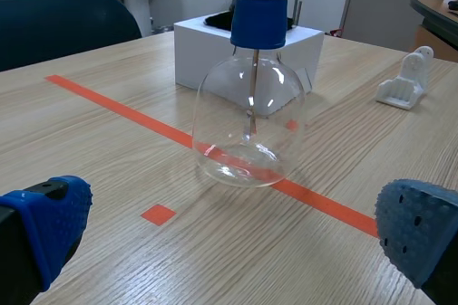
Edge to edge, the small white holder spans 4.4 cm.
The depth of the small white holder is 45.5 cm.
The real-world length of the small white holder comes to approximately 8.1 cm.
